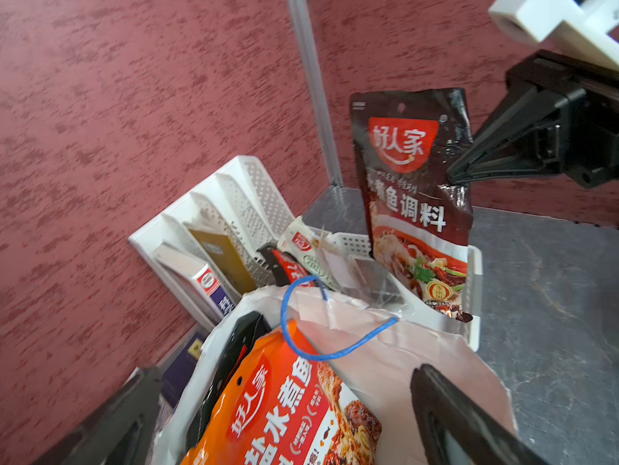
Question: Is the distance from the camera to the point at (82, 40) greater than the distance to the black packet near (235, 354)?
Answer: yes

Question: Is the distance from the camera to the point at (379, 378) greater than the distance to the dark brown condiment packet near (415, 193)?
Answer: yes

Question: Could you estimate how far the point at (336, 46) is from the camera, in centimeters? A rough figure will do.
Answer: Somewhere near 73 centimeters.

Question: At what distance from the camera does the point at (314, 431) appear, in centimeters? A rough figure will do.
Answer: Depth: 31 centimeters.

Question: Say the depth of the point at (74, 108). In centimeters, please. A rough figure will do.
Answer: I'd say 40 centimeters.

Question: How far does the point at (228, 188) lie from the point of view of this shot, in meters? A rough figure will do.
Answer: The camera is 0.64 meters from the point at (228, 188).

